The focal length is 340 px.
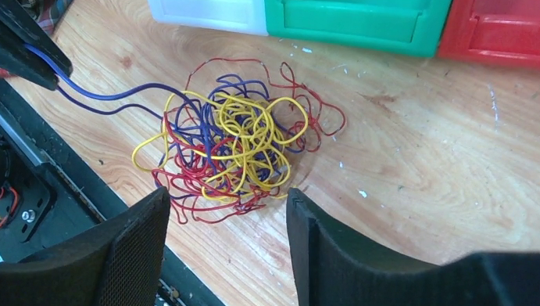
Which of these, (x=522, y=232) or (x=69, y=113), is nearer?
(x=522, y=232)

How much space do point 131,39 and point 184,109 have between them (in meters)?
0.118

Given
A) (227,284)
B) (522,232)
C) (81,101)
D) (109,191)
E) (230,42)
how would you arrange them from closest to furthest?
(522,232)
(227,284)
(230,42)
(109,191)
(81,101)

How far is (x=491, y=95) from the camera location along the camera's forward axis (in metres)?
0.235

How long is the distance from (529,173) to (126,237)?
0.789 feet

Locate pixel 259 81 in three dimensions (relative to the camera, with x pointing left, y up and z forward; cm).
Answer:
(1.0, 6.2, 29.3)

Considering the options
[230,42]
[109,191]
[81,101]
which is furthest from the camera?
[81,101]

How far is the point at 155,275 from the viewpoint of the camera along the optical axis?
4.65 inches

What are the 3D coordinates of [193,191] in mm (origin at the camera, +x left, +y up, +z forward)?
(68, -34, 290)

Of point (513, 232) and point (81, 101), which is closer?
point (513, 232)

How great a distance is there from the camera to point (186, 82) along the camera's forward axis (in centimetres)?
32.1

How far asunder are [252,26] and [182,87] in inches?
3.83

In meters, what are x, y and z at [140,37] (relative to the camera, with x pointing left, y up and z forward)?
(0.141, 0.125, 0.351)

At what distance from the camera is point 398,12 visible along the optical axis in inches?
8.57

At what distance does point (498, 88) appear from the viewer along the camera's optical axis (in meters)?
0.235

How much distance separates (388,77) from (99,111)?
0.290 m

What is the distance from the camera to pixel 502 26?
19.9cm

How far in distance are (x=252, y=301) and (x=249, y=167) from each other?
4.25 inches

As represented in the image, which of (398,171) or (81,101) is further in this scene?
(81,101)

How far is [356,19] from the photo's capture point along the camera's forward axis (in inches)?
9.06

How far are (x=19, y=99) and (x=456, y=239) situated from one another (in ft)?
1.639

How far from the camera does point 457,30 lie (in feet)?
0.680

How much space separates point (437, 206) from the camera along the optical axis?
23.5 centimetres
